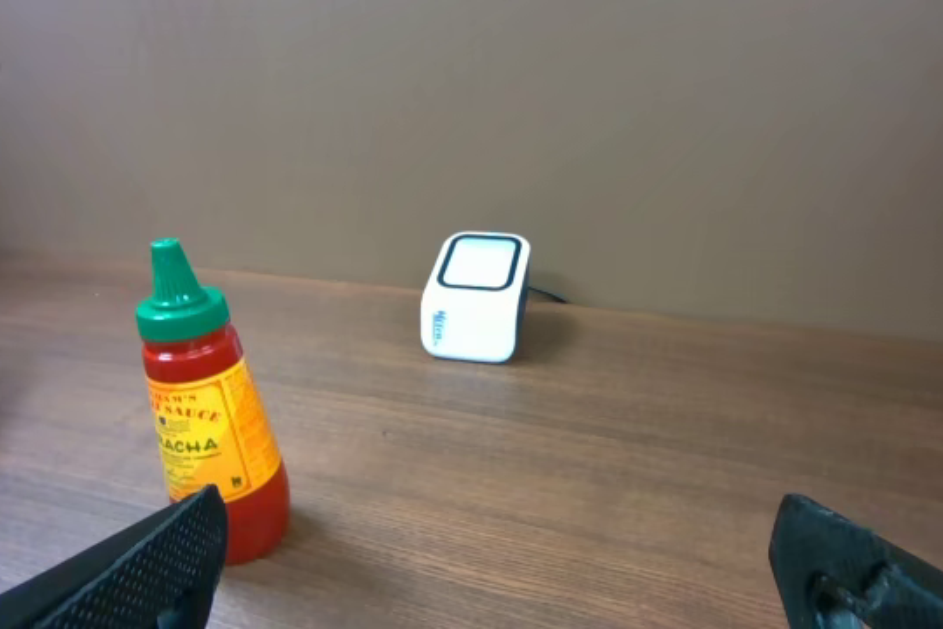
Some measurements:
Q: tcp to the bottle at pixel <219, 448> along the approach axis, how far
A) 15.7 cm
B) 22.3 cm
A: A)
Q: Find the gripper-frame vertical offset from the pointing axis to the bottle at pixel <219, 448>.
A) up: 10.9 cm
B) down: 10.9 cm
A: B)
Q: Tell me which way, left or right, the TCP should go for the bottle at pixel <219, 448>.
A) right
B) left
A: B)
